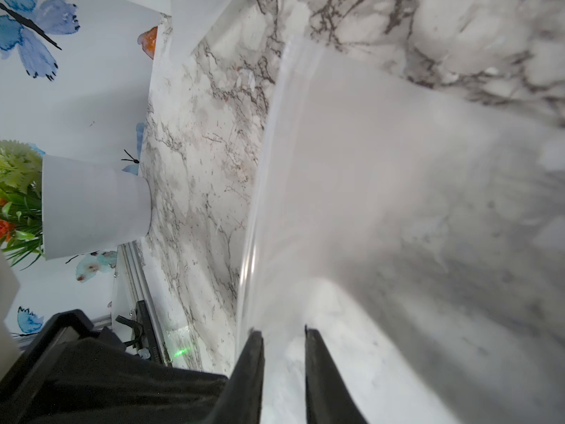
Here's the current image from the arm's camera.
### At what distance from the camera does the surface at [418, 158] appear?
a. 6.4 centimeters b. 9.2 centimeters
b. 9.2 centimeters

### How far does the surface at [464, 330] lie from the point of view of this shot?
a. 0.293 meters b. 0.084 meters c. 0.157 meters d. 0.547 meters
b. 0.084 meters

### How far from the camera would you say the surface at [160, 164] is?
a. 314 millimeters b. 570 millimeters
a. 314 millimeters

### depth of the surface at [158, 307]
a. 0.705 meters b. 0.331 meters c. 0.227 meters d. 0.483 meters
b. 0.331 meters

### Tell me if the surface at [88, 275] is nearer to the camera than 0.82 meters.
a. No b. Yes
b. Yes

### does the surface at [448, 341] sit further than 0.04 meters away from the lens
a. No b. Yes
b. Yes

